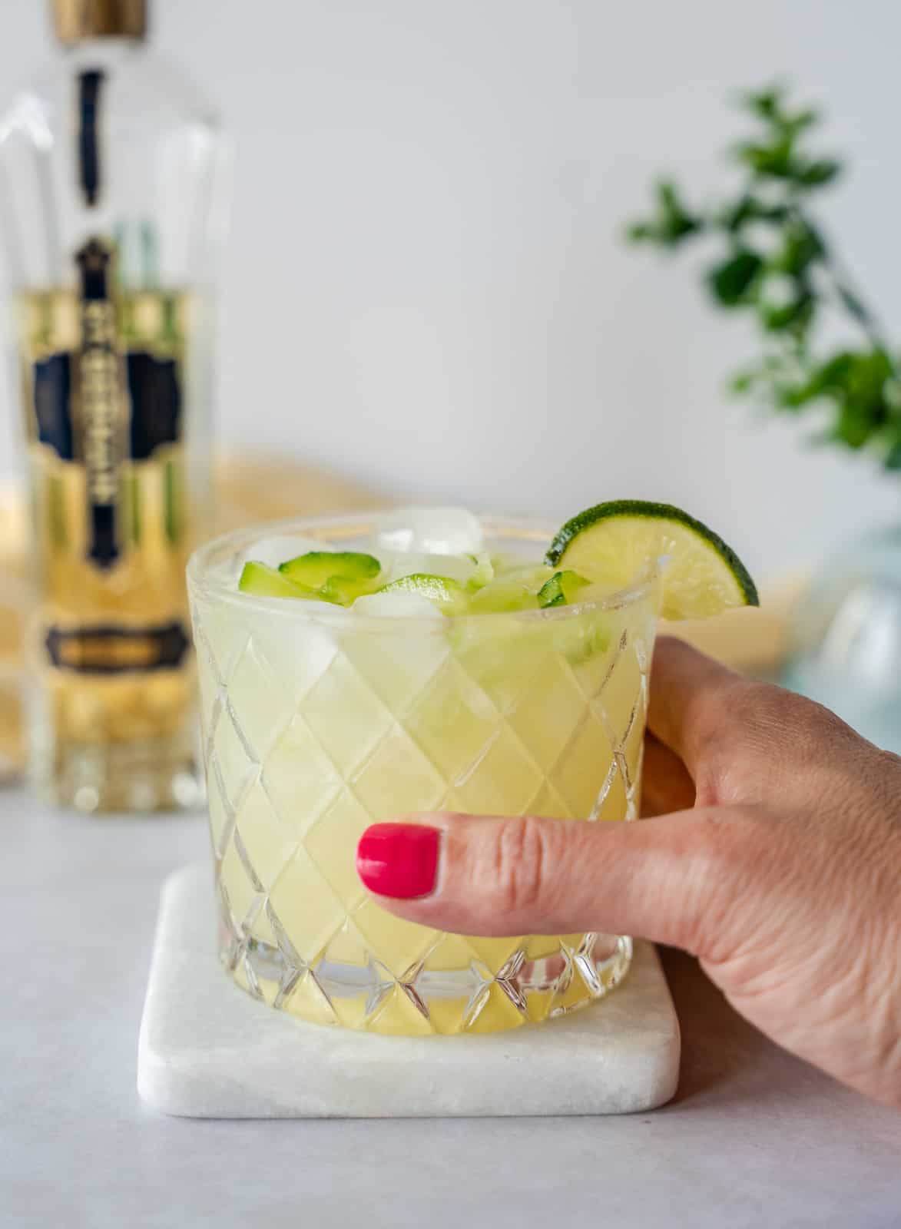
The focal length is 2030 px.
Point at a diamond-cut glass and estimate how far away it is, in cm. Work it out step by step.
Position in the image: (389, 760)
Edges: (319, 1021), (499, 528)
Size in pixels = √((499 − 319)² + (1021 − 528)²) = 525 px
Physical size ≈ 9.5 cm
Depth = focal length × physical size ÷ size in pixels = 2030 × 9.5 ÷ 525 = 36.7 cm
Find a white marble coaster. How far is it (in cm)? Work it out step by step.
Position in the image: (381, 1072)
Edges: (141, 1024), (676, 1072)
Size in pixels = √((676 − 141)² + (1072 − 1024)²) = 537 px
Physical size ≈ 9.8 cm
Depth = focal length × physical size ÷ size in pixels = 2030 × 9.8 ÷ 537 = 37.0 cm
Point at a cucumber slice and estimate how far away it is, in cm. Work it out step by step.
Position in the image: (329, 567)
Edges: (279, 569), (380, 564)
Size in pixels = √((380 − 279)² + (569 − 564)²) = 101 px
Physical size ≈ 1.9 cm
Depth = focal length × physical size ÷ size in pixels = 2030 × 1.9 ÷ 101 = 38.2 cm
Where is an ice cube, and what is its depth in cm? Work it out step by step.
Position in the image: (430, 531)
Edges: (376, 528), (483, 534)
Size in pixels = √((483 − 376)² + (534 − 528)²) = 107 px
Physical size ≈ 2.2 cm
Depth = focal length × physical size ÷ size in pixels = 2030 × 2.2 ÷ 107 = 41.7 cm
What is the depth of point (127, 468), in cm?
54.6
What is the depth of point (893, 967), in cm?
33.6
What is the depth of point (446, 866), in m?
0.340
